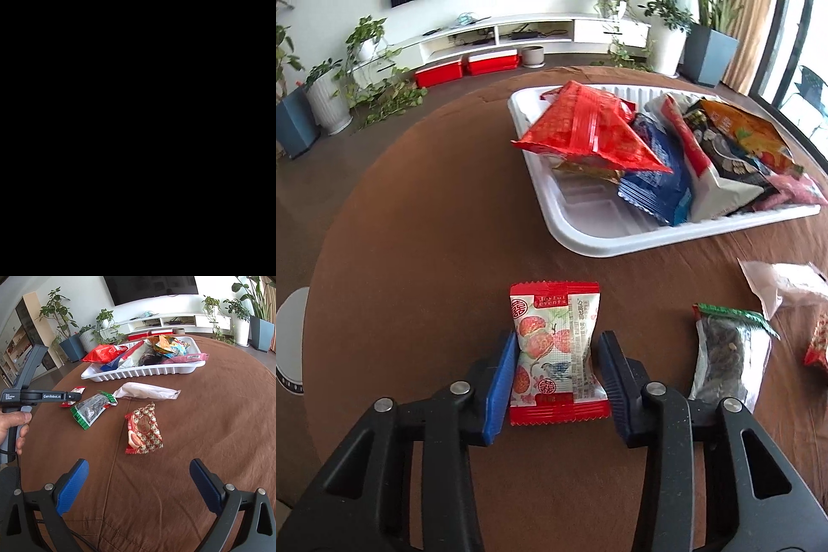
Prompt: Is the white tray at (595,246) more distant from the camera than 7.3cm?
A: No
B: Yes
Response: B

Prompt: Report the depth value at the red-and-white snack packet at (555,352).
A: 2.7cm
B: 10.8cm
C: 5.4cm
D: 1.4cm
Response: B

Prompt: Estimate the distance that separates the white tray at (595,246) and the spot at pixel (538,357).
A: 6.0cm
B: 3.4cm
Response: A

